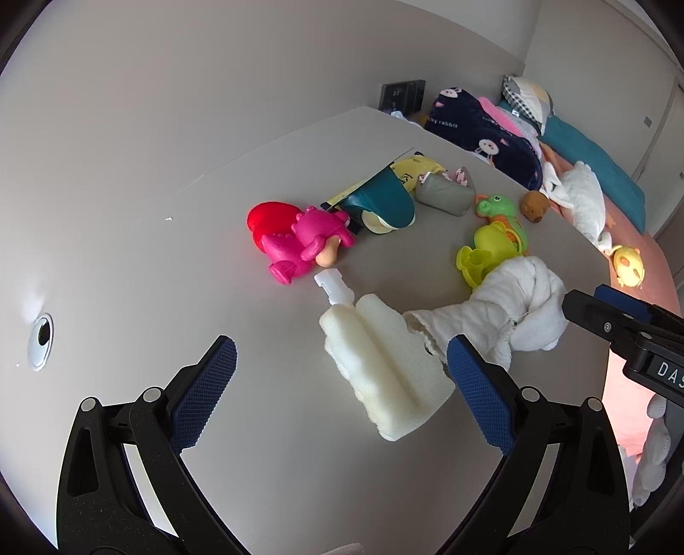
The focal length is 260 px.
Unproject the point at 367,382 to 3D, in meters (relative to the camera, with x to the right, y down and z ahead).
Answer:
(0.013, 0.057, 0.127)

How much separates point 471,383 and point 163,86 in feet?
1.02

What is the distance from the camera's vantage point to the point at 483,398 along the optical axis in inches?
2.89

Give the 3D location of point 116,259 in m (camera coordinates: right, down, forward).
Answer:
(-0.224, -0.012, 0.189)

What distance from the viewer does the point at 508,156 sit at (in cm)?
43.0

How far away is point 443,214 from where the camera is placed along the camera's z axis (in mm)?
251

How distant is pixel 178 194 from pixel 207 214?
0.203 ft

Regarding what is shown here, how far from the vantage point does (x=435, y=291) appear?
0.652 feet

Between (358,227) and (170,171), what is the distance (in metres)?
0.21

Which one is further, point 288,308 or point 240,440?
point 288,308

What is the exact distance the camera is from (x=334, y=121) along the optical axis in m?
0.36

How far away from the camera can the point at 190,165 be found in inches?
9.51

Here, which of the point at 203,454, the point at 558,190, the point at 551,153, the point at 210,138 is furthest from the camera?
the point at 551,153

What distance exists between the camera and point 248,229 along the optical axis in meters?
0.22

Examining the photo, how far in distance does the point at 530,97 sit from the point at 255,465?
1.96 m

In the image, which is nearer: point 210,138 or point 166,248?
point 166,248

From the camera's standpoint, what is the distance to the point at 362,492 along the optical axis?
116 millimetres
